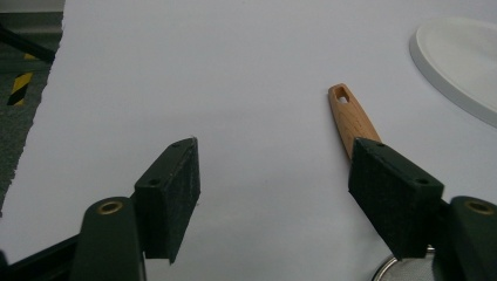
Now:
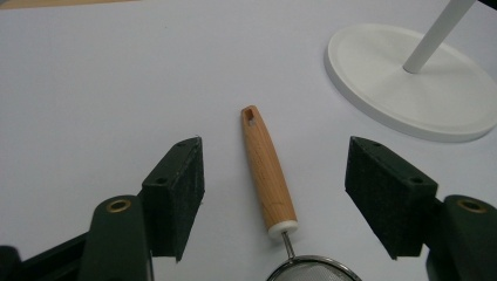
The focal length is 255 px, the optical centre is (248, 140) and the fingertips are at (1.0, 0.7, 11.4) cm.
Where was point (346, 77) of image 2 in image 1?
[439, 68]
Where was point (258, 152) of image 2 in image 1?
[359, 129]
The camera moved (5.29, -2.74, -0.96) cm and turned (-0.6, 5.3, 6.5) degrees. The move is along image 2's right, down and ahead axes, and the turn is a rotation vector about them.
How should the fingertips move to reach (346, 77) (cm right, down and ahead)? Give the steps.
Same point in image 1: (439, 68)
Lens distortion: small
Without the rotation = (439, 68) rotated by (0.6, -5.3, -6.5) degrees = (396, 51)
Shift in x = 396 − 346 = 50 px
Pixels from centre = 396 − 248 = 148 px
Depth = (focal length × move right − pixels from centre × move ahead) ÷ shift = (255 × 5.29 − 148 × (-0.96)) ÷ 50 = (1348.95 − (-142.08)) ÷ 50 = 1491.03 ÷ 50 = 29.8 cm
Right of the camera = (x − centre x) × depth ÷ focal length = (346 − 248) × 29.8 ÷ 255 = 11.5 cm
Down from the camera = (y − centre y) × depth ÷ focal length = (77 − 140) × 29.8 ÷ 255 = -7.4 cm
From the fingertips = (right, down, depth) − fingertips = (11.5, -7.4, 29.8) − (1.0, 0.7, 11.4) = (10.5, -8.1, 18.4) cm
If I closed now, would that point be between the fingertips? no
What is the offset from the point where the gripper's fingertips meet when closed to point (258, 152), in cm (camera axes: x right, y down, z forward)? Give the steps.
Same point in image 1: (359, 129)
Lens distortion: small
Without the rotation = (359, 129) rotated by (0.6, -5.3, -6.5) degrees = (330, 116)
Shift in x = 330 − 258 = 72 px
Pixels from centre = 330 − 248 = 82 px
Depth = (focal length × move right − pixels from centre × move ahead) ÷ shift = (255 × 5.29 − 82 × (-0.96)) ÷ 72 = (1348.95 − (-78.72)) ÷ 72 = 1427.67 ÷ 72 = 19.8 cm
Right of the camera = (x − centre x) × depth ÷ focal length = (258 − 248) × 19.8 ÷ 255 = 0.8 cm
Down from the camera = (y − centre y) × depth ÷ focal length = (152 − 140) × 19.8 ÷ 255 = 0.9 cm
From the fingertips = (right, down, depth) − fingertips = (0.8, 0.9, 19.8) − (1.0, 0.7, 11.4) = (-0.2, 0.2, 8.4) cm
If I closed now, would that point be between the fingertips? no
